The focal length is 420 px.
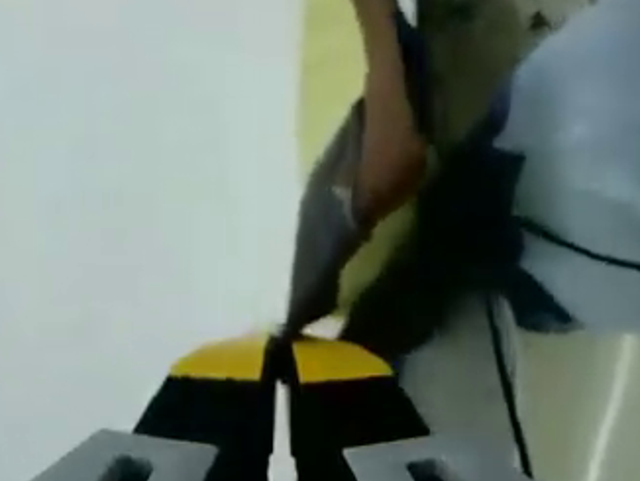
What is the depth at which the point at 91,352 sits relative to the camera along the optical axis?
1.873 ft

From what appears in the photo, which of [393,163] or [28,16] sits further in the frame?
[28,16]

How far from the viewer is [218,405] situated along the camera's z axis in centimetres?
7.8

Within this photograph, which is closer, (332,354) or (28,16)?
(332,354)

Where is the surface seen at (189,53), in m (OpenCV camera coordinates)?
(-0.204, -0.290, 0.583)

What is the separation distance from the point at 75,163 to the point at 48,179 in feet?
0.23

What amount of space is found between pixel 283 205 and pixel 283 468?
0.36m

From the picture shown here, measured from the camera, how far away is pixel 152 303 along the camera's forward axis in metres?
0.56

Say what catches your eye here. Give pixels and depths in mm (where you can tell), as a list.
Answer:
- white tabletop [120,130]: 594 mm
- yellow template [326,32]

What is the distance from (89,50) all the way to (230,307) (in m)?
0.54

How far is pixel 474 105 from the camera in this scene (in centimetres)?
120.1

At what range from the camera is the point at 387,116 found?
0.369 ft

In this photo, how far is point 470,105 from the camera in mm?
1203

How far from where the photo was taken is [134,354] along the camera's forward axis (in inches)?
21.95

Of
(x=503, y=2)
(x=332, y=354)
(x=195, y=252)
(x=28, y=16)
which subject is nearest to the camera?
(x=332, y=354)

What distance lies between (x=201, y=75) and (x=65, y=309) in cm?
44.1

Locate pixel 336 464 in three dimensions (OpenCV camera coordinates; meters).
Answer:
(0.004, 0.039, 0.065)

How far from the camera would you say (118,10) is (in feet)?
2.04
